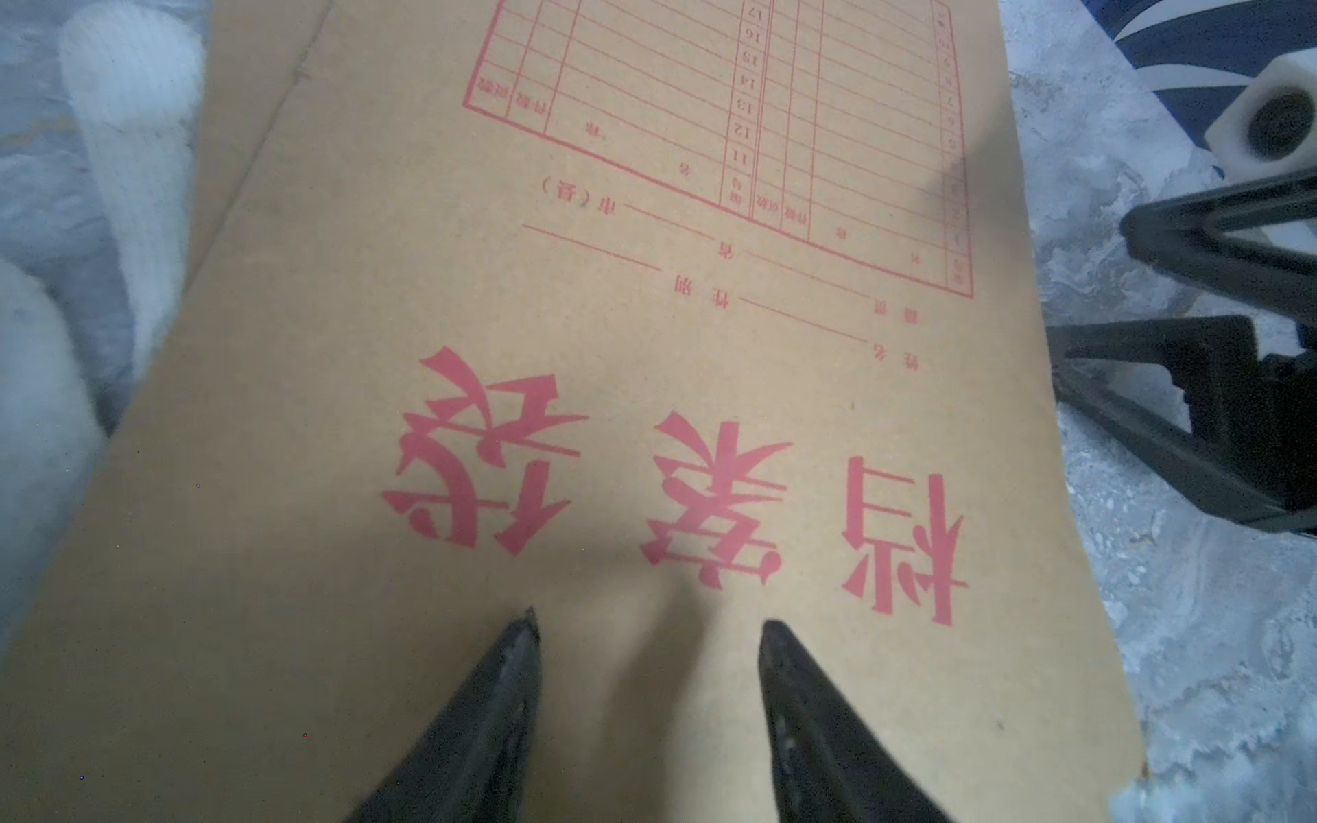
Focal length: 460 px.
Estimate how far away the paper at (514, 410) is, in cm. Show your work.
Physical size ≈ 23.5 cm
Endpoints: (129, 410), (1053, 410)
Size in pixels = 1053 − 129 = 924 px
Depth = focal length × physical size / size in pixels = 460 × 23.5 / 924 = 11.7 cm
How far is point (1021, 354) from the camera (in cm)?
15.5
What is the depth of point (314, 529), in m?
0.083
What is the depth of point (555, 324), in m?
0.110
